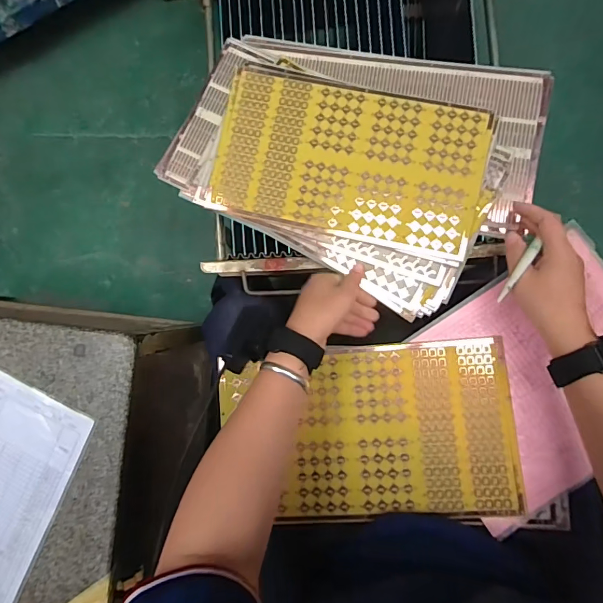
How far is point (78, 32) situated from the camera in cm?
105.8

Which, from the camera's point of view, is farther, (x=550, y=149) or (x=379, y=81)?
(x=550, y=149)

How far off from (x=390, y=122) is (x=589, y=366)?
1.096 feet

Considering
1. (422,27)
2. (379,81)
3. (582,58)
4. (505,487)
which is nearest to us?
(505,487)

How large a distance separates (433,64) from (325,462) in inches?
19.47

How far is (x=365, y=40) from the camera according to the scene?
0.670m

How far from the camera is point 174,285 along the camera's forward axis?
1022 mm

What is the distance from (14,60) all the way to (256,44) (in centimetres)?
92.8

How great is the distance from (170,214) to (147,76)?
0.379 m

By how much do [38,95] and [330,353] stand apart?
111.6 centimetres

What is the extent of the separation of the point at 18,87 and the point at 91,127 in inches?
9.12

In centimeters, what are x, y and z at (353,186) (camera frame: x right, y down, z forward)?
(6.3, -14.0, 49.7)

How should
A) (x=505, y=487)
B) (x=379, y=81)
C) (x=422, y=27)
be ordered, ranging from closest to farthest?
(x=505, y=487) < (x=379, y=81) < (x=422, y=27)

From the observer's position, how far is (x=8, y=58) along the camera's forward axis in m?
1.046

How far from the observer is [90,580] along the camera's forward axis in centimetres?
47.2

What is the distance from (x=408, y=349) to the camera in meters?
0.468

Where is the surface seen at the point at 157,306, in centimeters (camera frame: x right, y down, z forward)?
(-36.1, 1.0, 102.4)

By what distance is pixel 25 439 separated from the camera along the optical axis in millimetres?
484

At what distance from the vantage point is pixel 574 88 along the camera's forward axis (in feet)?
3.131

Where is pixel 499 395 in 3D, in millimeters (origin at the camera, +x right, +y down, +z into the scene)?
(215, 101, 455)

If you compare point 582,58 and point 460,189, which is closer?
point 460,189

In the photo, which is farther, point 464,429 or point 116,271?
point 116,271

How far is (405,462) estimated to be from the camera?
457 millimetres
